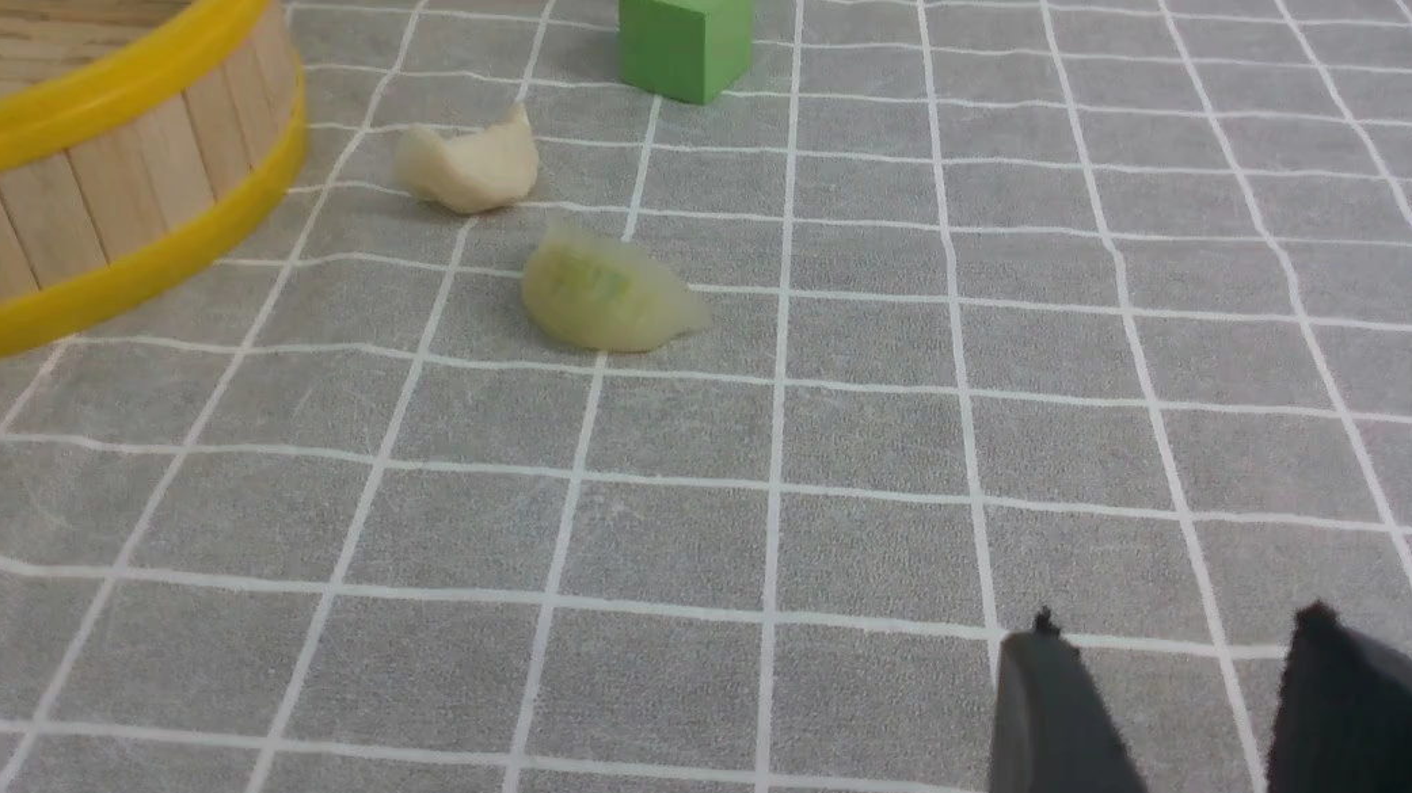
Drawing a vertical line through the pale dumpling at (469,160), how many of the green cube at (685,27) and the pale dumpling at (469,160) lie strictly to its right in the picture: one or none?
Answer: one
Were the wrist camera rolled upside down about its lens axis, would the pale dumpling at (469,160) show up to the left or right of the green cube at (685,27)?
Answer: right
